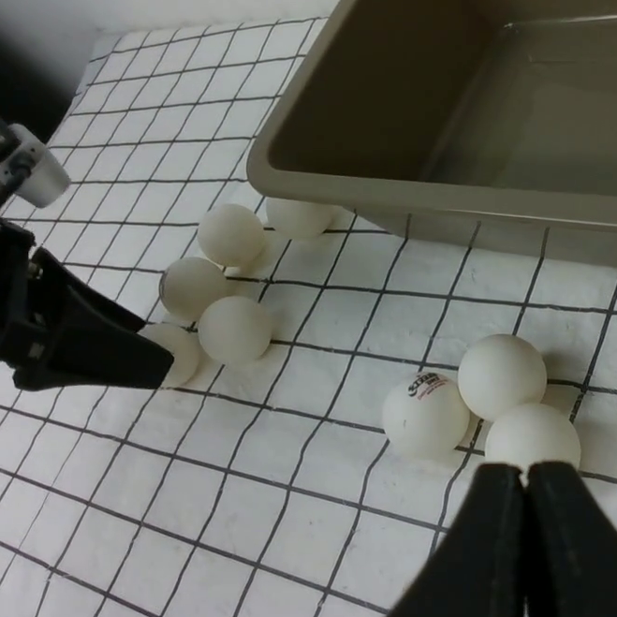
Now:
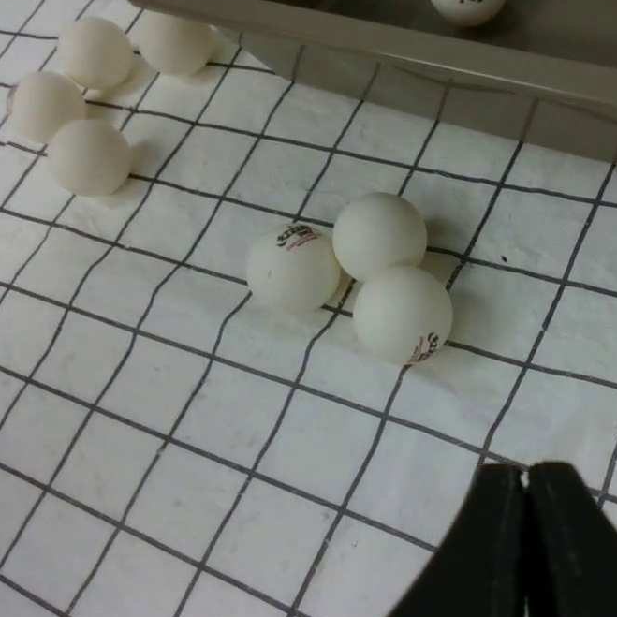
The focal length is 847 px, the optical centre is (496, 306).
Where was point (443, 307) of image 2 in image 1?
[569, 439]
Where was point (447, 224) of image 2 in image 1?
[563, 356]
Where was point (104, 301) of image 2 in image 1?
[258, 461]
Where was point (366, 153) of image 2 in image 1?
[479, 296]
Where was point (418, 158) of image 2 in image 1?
[528, 295]
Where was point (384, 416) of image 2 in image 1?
hidden
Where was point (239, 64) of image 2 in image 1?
[357, 228]
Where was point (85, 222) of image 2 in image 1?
[236, 388]
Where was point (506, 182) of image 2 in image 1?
[614, 308]
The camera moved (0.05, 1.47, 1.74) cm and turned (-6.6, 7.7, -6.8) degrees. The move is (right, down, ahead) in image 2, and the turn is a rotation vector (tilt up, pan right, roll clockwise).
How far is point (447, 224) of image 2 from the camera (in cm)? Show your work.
In image 1: (563, 356)
Lens distortion: small
Corrected for the turn = (563, 356) rotated by (6.6, -7.7, 6.8) degrees = (449, 259)
Disparity in y = 259 - 224 = 35 px
Pixels from centre = 259 - 306 = -47 px
Depth = (focal length · move down - pixels from centre · move ahead) / disparity = (847 · 1.47 - (-47) · 1.74) / 35 = (1245.09 - (-81.78)) / 35 = 1326.87 / 35 = 37.9 cm
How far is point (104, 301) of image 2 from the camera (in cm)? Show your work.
In image 1: (258, 461)
Lens distortion: small
Corrected for the turn = (258, 461) rotated by (6.6, -7.7, 6.8) degrees = (122, 330)
Disparity in y = 330 - 301 = 29 px
Pixels from centre = 330 - 306 = 24 px
Depth = (focal length · move down - pixels from centre · move ahead) / disparity = (847 · 1.47 - 24 · 1.74) / 29 = (1245.09 - 41.76) / 29 = 1203.33 / 29 = 41.5 cm
